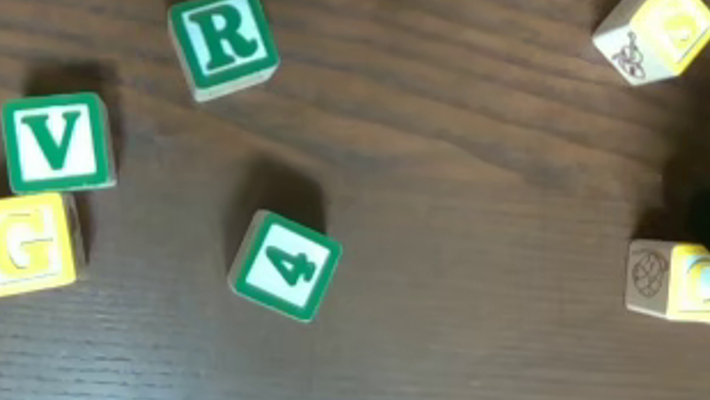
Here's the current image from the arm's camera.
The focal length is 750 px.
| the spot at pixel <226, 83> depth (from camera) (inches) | 10.0 |
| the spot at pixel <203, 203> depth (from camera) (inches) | 11.1 |
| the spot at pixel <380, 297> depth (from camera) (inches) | 11.7 |
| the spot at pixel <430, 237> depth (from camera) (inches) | 11.9 |
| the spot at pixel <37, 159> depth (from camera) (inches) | 9.4 |
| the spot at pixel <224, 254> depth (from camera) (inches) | 11.1 |
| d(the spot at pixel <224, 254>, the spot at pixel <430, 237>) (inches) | 3.2 |
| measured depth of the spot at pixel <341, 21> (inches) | 11.5 |
